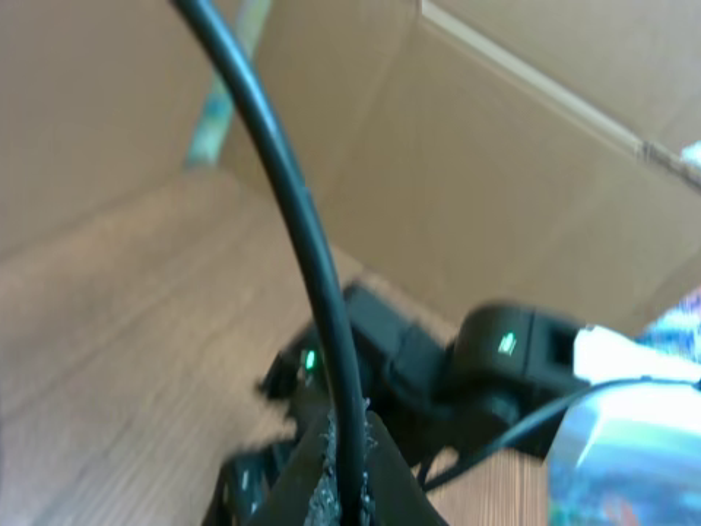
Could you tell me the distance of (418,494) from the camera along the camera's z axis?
0.061m

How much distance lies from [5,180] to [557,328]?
0.570m

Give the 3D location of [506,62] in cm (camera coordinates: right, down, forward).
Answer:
(22.3, -28.8, 67.7)

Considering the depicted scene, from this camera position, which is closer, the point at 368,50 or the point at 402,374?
the point at 402,374

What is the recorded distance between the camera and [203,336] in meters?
0.632

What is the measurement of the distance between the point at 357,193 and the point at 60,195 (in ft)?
1.507

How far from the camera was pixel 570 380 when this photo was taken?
0.801ft

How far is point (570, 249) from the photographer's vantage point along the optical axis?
30.36 inches

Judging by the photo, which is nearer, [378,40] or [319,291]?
[319,291]

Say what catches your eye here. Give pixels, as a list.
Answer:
- single black cable (322, 306)

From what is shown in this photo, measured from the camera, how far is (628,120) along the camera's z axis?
0.658m

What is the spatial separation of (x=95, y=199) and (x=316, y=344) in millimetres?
538

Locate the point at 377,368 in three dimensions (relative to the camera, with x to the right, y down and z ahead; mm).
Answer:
(17, 65, 290)

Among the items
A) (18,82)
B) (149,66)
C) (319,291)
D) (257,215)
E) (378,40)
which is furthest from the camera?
(257,215)

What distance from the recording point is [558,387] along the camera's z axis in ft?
0.790

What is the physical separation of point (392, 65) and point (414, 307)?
16.82 inches

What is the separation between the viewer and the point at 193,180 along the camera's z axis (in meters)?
0.864

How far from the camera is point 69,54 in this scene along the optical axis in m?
0.497
